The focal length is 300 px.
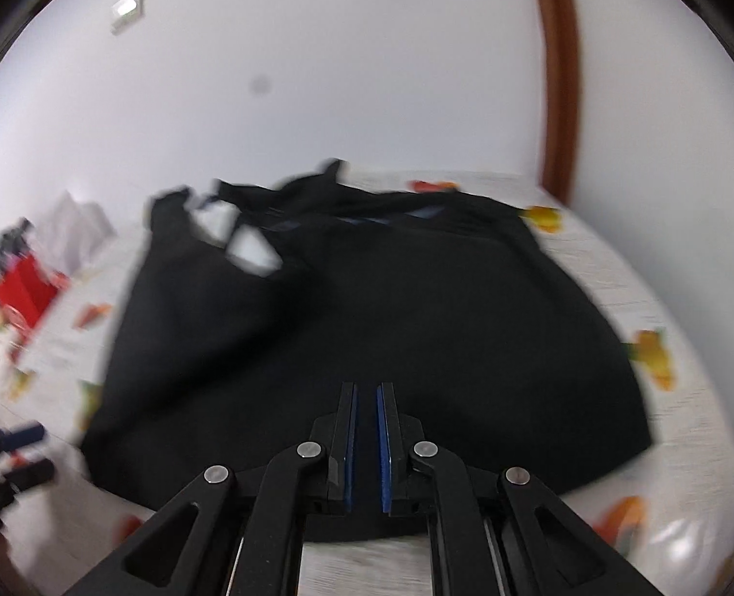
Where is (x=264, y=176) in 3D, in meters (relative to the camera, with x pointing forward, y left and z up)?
(0.519, 0.196, 0.236)

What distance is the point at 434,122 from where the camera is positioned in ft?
1.499

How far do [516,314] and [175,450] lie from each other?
28.3 cm

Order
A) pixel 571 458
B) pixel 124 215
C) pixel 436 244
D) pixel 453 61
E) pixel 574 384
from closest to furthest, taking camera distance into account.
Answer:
1. pixel 571 458
2. pixel 574 384
3. pixel 436 244
4. pixel 453 61
5. pixel 124 215

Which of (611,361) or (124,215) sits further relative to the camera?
(124,215)

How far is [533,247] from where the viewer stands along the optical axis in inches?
11.30

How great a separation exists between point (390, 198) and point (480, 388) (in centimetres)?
25.5

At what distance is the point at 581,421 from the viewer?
0.158 m

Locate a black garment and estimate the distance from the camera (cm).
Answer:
(360, 300), 24.6 cm

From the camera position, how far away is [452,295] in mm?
245

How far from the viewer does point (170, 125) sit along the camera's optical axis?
0.440m

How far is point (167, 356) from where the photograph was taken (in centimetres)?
18.7

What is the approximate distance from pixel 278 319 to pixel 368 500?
0.487 ft

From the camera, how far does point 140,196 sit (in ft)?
1.676

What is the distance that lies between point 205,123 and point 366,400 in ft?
1.920

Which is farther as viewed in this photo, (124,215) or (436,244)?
(124,215)

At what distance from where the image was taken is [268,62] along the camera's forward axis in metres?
0.375

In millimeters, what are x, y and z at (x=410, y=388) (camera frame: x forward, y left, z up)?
(185, -28, -58)
